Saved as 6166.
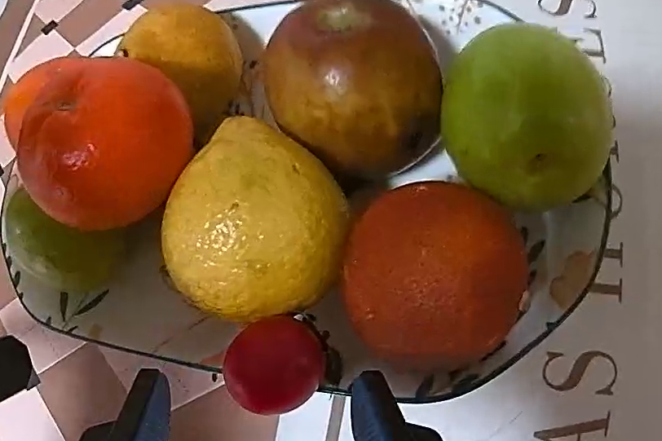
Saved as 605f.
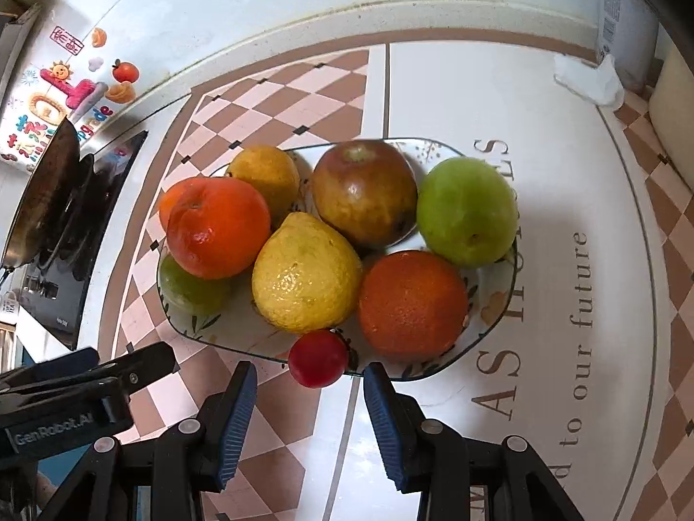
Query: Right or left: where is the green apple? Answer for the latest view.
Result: right
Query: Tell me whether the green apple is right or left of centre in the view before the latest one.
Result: right
